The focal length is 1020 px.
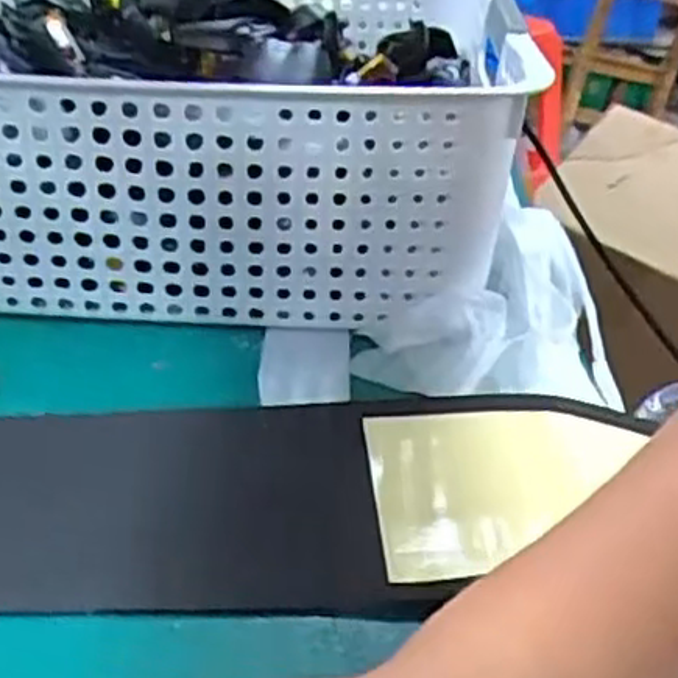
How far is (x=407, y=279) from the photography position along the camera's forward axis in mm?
468

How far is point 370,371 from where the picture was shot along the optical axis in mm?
460

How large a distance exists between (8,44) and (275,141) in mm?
207

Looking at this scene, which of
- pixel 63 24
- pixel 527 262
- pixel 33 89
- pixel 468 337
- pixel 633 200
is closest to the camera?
pixel 33 89

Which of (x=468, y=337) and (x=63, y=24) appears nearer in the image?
(x=468, y=337)

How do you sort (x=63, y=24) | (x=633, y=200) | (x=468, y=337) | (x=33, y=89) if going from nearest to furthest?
(x=33, y=89)
(x=468, y=337)
(x=63, y=24)
(x=633, y=200)

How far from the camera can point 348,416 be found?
0.419 metres

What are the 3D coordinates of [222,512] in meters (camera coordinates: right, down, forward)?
(-0.046, 0.068, 0.401)

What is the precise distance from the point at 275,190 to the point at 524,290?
0.133m

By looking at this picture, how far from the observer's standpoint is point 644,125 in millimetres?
1574

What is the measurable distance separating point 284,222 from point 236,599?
0.162 meters

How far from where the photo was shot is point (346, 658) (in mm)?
332

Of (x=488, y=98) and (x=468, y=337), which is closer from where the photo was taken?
(x=488, y=98)

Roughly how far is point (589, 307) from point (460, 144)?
0.401 ft

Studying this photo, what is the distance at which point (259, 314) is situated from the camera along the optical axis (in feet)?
1.575

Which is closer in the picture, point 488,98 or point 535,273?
point 488,98

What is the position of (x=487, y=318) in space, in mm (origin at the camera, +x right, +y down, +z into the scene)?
(66, -9, 459)

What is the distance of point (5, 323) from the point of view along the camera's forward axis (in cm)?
48.2

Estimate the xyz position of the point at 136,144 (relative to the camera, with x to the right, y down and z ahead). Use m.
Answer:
(-0.085, -0.082, 0.422)

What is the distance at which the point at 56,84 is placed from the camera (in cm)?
40.9

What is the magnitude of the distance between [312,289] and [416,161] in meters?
0.079

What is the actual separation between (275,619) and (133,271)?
19.2 cm

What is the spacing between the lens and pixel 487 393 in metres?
0.436
